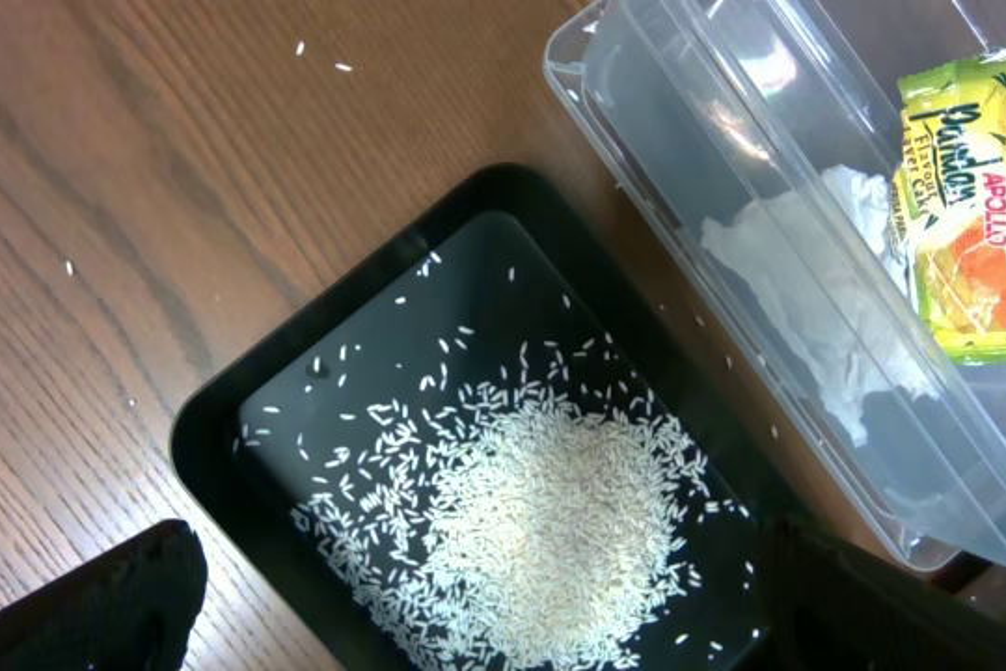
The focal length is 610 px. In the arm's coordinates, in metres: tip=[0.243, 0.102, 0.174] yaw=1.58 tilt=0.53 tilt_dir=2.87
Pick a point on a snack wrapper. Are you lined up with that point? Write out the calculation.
Snack wrapper: pixel (973, 183)
Spot straight below the gripper: (407, 431)
Gap right in the picture ≈ 0.233 m
Gap up in the picture ≈ 0.109 m
Picture right, in the arm's axes = (cos(yaw), sin(yaw)) = (cos(1.58), sin(1.58)) = (-0.009, 1.000)
Picture up, in the arm's axes = (-sin(yaw), cos(yaw)) = (-1.000, -0.009)
Move = gap right * picture right + gap up * picture up = 0.233 * (-0.009, 1.000) + 0.109 * (-1.000, -0.009) = (-0.111, 0.232) m
New position = tip + move = (0.243, 0.102) + (-0.111, 0.232) = (0.132, 0.334) m
Length of the move = sqrt((-0.111)^2 + 0.232^2) = 0.257 m
Lined up (within 0.02 m)? 0.257 >= 0.02, so no
